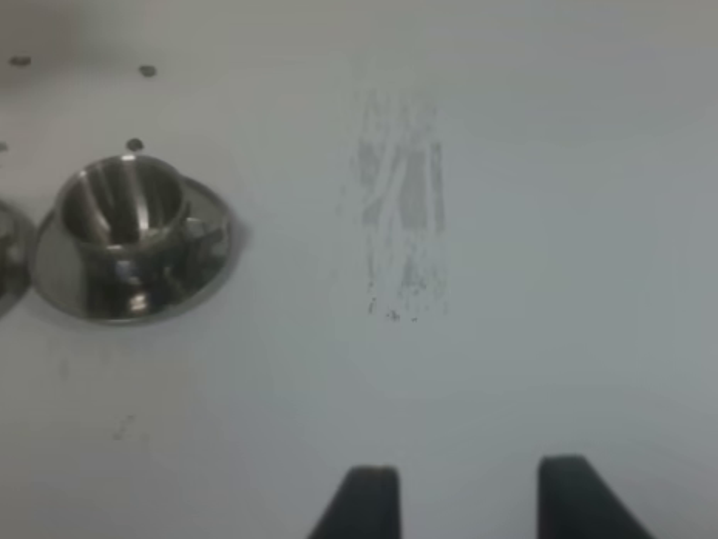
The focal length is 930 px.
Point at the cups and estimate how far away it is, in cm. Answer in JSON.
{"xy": [124, 206], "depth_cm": 43.9}
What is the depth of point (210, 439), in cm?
39.4
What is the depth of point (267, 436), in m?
0.395
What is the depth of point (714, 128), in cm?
52.3
